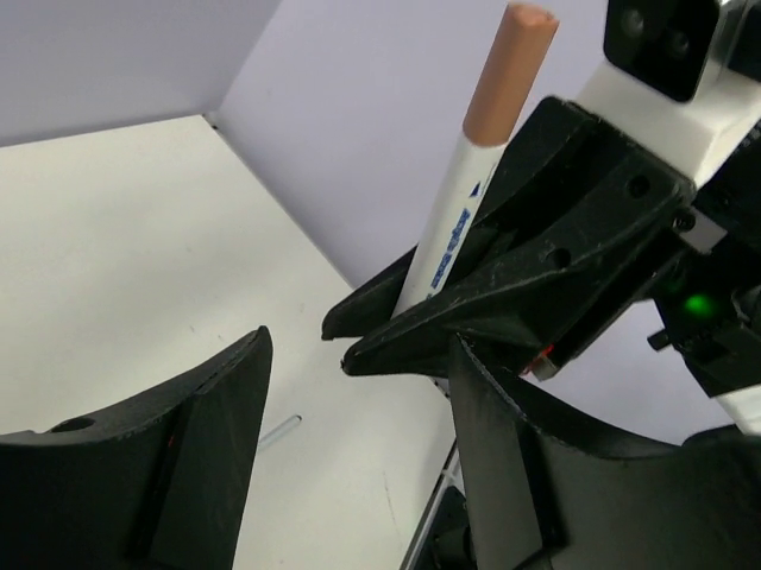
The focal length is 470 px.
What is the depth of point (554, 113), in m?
0.167
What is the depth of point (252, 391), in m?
0.127
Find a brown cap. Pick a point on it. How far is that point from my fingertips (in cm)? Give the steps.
Where the fingertips would meet: at (360, 343), depth ≈ 14.9 cm
Brown cap: at (527, 30), depth ≈ 9.6 cm
Ahead = object depth - fingertip depth = 9.6 - 14.9 = -5.3 cm
Right of the fingertips ≈ 3.7 cm
Down from the fingertips ≈ -7.1 cm
Straight-line distance = √(ahead² + right² + down²) = √((-5.3)² + 3.7² + (-7.1)²) = 9.6 cm
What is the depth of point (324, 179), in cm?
80.6
